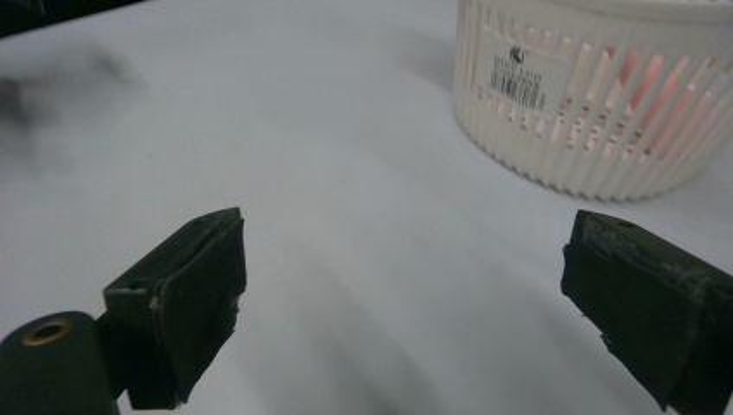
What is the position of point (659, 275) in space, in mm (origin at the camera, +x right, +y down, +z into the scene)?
(52, 12, 66)

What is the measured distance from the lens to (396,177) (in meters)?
0.222

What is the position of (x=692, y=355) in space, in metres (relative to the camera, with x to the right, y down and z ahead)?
(0.054, 0.024, 0.062)

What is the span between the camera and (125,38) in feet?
1.249

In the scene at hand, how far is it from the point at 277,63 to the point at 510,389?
29.8 cm

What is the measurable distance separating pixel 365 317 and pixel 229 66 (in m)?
0.265

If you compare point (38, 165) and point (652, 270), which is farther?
point (38, 165)

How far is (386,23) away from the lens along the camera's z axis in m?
0.367

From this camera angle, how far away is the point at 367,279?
0.583 ft

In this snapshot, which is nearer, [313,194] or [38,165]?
[313,194]

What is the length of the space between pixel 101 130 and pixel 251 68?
125 mm

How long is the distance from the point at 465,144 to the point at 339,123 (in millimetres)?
87

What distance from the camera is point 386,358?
0.500 feet

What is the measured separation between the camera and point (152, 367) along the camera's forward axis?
2.43 inches

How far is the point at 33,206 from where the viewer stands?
22.6 centimetres

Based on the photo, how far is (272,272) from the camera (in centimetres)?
18.4

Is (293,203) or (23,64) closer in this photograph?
(293,203)

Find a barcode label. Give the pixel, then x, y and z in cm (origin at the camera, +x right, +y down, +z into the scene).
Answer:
(519,76), at (7.1, -6.1, 17.4)
